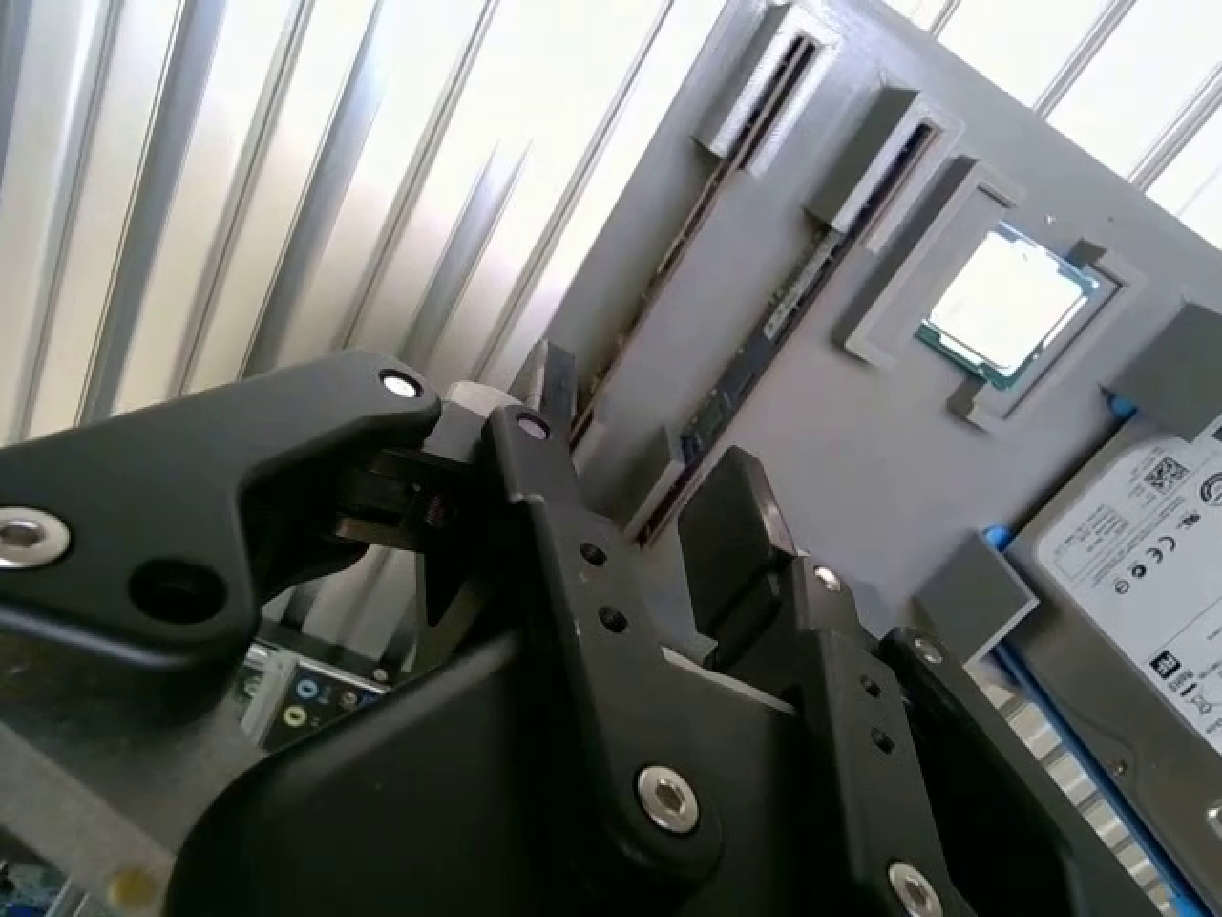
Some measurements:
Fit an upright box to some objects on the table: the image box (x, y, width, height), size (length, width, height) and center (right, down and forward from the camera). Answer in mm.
gray plastic holder board: [808, 88, 156, 164], [35, 18, 26], [67, -74, 191] mm

